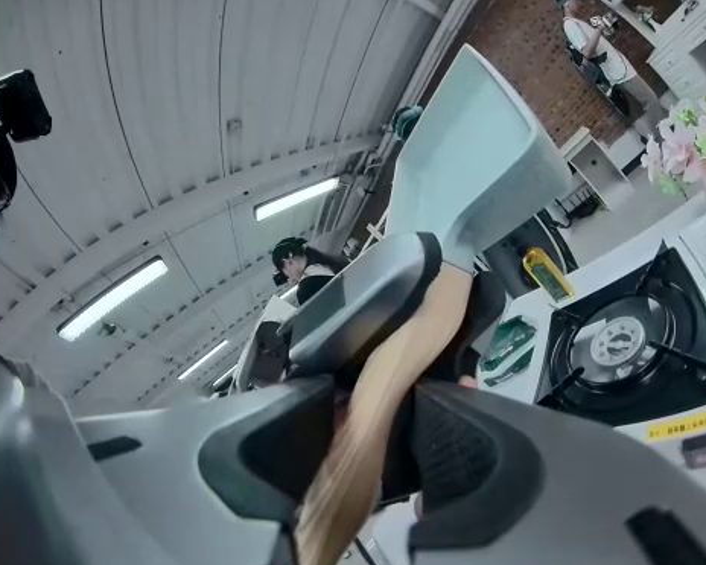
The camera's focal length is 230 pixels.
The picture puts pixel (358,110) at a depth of 2.6 metres.
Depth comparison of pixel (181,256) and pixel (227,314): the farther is pixel (227,314).
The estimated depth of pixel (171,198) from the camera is 1.8 metres.
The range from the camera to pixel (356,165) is 3.5 metres.
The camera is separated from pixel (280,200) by 2.4 metres.
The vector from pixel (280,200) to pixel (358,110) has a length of 1.6 metres.
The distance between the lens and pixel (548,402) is 0.2 metres.
